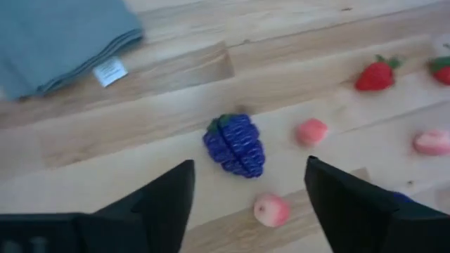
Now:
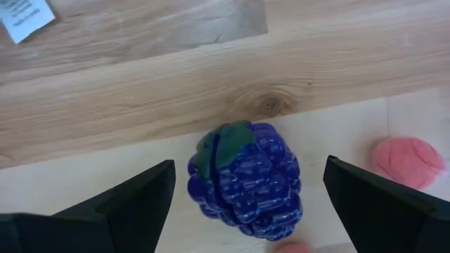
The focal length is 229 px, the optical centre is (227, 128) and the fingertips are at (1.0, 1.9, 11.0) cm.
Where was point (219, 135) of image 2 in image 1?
[219, 120]
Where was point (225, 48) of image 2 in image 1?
[214, 84]
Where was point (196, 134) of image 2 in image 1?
[201, 130]
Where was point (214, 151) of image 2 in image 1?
[218, 125]
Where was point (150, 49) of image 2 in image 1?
[175, 87]
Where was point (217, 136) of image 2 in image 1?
[218, 120]
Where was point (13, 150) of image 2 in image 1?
[89, 148]
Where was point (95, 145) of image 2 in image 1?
[142, 141]
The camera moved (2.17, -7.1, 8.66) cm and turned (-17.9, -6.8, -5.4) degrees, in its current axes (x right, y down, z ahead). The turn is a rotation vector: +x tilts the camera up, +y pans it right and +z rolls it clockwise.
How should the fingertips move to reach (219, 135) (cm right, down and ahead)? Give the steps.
Match in image 1: (219, 120)
Lens distortion: small
Without the rotation = (219, 120) rotated by (17.9, 6.8, 5.4) degrees = (251, 46)
Disparity in y = 46 − 135 = -89 px
Pixels from centre = 46 − 128 = -82 px
Depth = (focal length × move down − pixels from centre × move ahead) ÷ disparity = (229 × (-7.1) − (-82) × 8.66) ÷ (-89) = (-1625.9 − (-710.12)) ÷ (-89) = -915.78 ÷ (-89) = 10.3 cm
Right of the camera = (x − centre x) × depth ÷ focal length = (219 − 227) × 10.3 ÷ 229 = -0.4 cm
Down from the camera = (y − centre y) × depth ÷ focal length = (135 − 128) × 10.3 ÷ 229 = 0.3 cm
From the fingertips = (right, down, depth) − fingertips = (-0.4, 0.3, 10.3) − (1.0, 1.9, 11.0) = (-1.4, -1.6, -0.7) cm
Between the fingers? maybe
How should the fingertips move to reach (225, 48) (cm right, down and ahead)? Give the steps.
Match in image 1: (214, 84)
Lens distortion: small
Without the rotation = (214, 84) rotated by (17.9, 6.8, 5.4) degrees = (250, 2)
Disparity in y = 2 − 48 = -46 px
Pixels from centre = 2 − 128 = -126 px
Depth = (focal length × move down − pixels from centre × move ahead) ÷ disparity = (229 × (-7.1) − (-126) × 8.66) ÷ (-46) = (-1625.9 − (-1091.16)) ÷ (-46) = -534.74 ÷ (-46) = 11.6 cm
Right of the camera = (x − centre x) × depth ÷ focal length = (225 − 227) × 11.6 ÷ 229 = -0.1 cm
Down from the camera = (y − centre y) × depth ÷ focal length = (48 − 128) × 11.6 ÷ 229 = -4.1 cm
From the fingertips = (right, down, depth) − fingertips = (-0.1, -4.1, 11.6) − (1.0, 1.9, 11.0) = (-1.1, -6.0, 0.6) cm
Between the fingers? no
